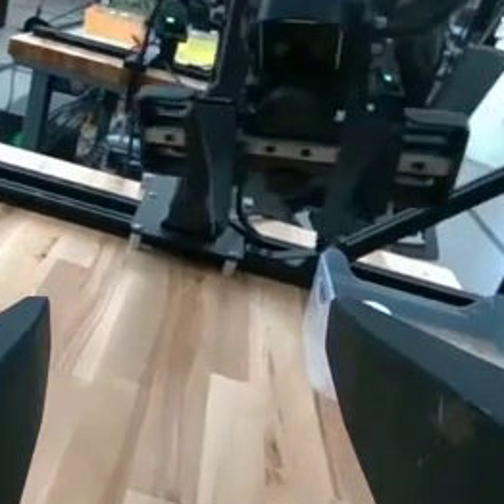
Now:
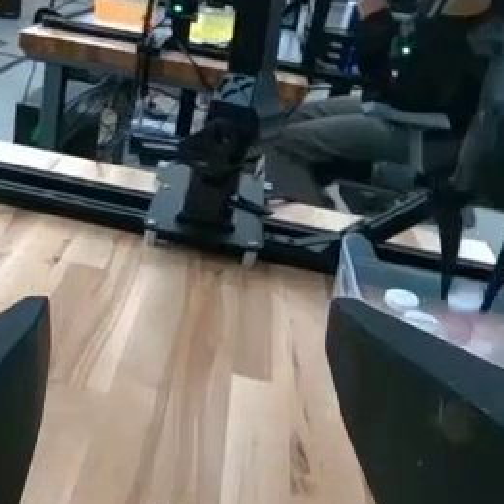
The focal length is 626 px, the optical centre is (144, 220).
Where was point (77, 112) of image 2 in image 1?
[57, 124]
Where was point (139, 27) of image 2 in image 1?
[127, 44]
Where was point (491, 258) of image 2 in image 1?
[454, 283]
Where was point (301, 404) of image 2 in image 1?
[275, 405]
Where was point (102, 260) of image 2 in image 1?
[88, 259]
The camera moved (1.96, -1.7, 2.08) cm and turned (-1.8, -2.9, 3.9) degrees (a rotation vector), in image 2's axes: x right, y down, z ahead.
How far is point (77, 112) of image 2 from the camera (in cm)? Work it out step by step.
Same point in image 1: (57, 124)
Lens distortion: small
Without the rotation = (57, 124) rotated by (1.8, 2.9, -3.9) degrees = (82, 109)
Parallax in x = 82 − 77 = 5 px, too small to triangulate
Depth ≈ 211.8 cm
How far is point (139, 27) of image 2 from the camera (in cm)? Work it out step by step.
Same point in image 1: (127, 44)
Lens distortion: small
Without the rotation = (127, 44) rotated by (1.8, 2.9, -3.9) degrees = (146, 23)
Parallax in x = 146 − 139 = 7 px, too small to triangulate
Depth ≈ 191.4 cm
